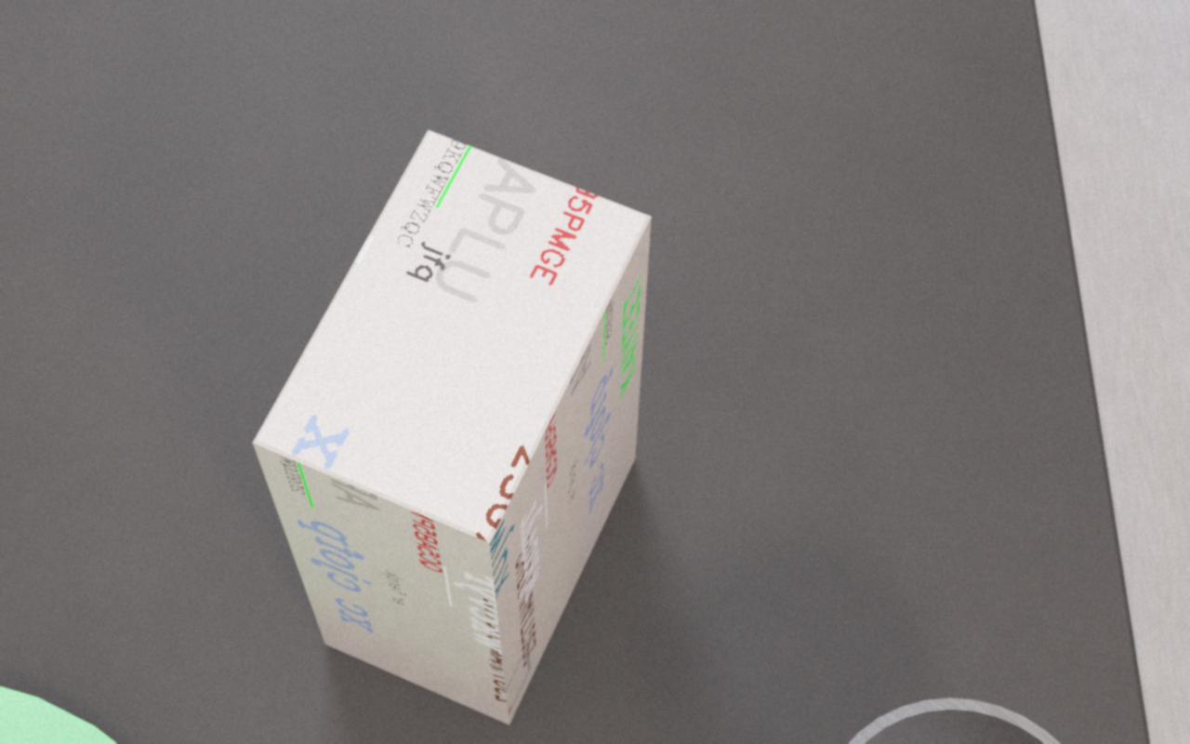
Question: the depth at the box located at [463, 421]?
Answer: 49.5 centimetres

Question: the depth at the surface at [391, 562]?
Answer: 52.9 centimetres

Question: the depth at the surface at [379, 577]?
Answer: 54.7 centimetres

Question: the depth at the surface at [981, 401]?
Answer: 67.3 centimetres

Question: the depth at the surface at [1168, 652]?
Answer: 131.1 centimetres

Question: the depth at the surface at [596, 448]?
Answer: 58.0 centimetres

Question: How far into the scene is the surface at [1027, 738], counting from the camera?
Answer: 53.3 centimetres

